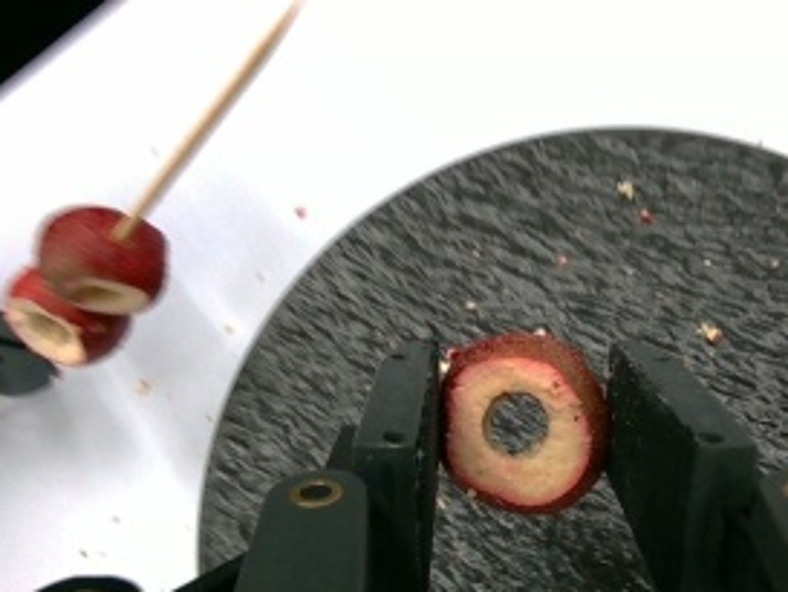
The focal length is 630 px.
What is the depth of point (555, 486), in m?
0.084
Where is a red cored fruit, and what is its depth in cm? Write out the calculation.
Location: (532, 480)
Edge pixels: (525, 333), (525, 512)
Apparent size = 512 - 333 = 179 px
Real size ≈ 2.5 cm
Depth = focal length × real size / apparent size = 630 × 2.5 / 179 = 8.8 cm
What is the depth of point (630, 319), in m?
0.180
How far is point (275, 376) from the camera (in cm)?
19.9
